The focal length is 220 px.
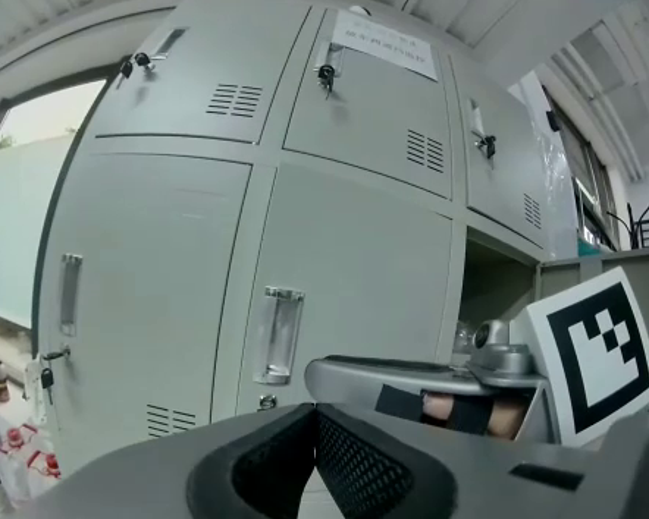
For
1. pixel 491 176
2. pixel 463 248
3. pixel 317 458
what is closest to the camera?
pixel 317 458

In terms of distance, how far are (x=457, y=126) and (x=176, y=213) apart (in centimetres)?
47.6

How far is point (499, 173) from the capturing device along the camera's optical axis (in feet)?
1.20

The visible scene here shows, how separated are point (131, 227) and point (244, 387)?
0.24 metres

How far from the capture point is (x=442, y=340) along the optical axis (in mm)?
286

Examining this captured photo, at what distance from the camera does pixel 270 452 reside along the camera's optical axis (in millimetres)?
60

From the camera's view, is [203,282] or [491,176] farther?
[491,176]

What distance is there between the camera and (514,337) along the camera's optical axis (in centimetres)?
11.0

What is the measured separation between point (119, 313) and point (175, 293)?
8.1 centimetres

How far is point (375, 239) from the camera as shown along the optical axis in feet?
0.92

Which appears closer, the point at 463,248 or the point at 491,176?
the point at 463,248

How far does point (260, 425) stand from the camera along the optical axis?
0.07m

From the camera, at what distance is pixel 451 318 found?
0.966 ft

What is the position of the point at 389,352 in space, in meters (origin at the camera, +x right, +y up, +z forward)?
(0.085, -0.117, 0.262)

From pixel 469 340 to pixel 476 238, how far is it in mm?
190

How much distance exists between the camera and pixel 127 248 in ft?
0.71

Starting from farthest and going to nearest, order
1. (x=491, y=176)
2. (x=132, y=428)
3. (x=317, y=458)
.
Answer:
(x=491, y=176)
(x=132, y=428)
(x=317, y=458)

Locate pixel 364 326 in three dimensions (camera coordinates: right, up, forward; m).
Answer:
(0.050, -0.080, 0.258)

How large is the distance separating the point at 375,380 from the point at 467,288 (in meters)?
0.65

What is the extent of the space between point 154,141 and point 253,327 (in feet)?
0.93

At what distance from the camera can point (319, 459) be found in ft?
0.27

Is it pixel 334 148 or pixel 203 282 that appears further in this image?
pixel 334 148

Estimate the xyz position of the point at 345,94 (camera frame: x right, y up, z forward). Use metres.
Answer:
(0.035, 0.259, 0.314)
